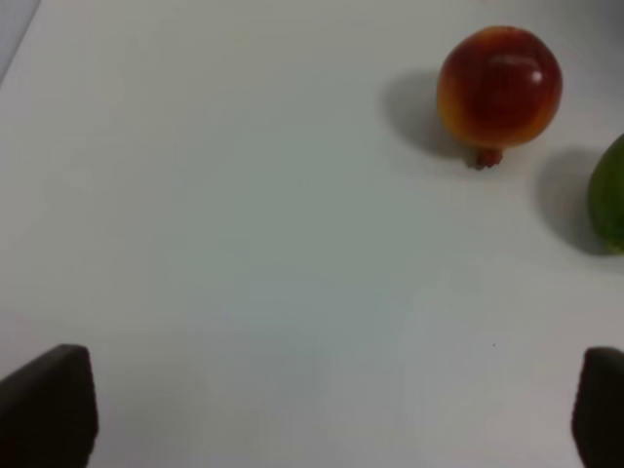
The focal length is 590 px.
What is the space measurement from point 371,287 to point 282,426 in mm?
104

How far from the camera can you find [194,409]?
342 mm

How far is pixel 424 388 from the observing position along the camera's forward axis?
1.149 feet

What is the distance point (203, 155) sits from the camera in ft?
1.380

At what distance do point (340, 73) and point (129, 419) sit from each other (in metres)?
0.291

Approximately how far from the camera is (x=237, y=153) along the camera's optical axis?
424 millimetres

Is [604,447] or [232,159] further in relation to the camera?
[232,159]

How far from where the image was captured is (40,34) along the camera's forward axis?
0.462 m

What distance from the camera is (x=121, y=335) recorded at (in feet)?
1.182

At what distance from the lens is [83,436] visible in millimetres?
117

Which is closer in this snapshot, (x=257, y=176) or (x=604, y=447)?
(x=604, y=447)

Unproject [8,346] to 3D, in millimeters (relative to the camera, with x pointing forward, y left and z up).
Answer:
(353, 183, -64)

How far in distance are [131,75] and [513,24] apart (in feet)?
1.023

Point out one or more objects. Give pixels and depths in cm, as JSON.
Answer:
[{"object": "lime", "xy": [609, 195], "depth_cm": 35.8}, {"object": "pomegranate", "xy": [499, 88], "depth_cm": 37.1}]

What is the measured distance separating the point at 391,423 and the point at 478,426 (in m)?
0.049

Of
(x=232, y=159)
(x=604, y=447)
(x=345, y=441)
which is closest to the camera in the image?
(x=604, y=447)

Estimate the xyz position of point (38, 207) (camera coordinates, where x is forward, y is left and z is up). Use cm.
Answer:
(39.3, 18.4, 2.0)

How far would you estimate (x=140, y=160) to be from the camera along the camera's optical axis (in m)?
0.415
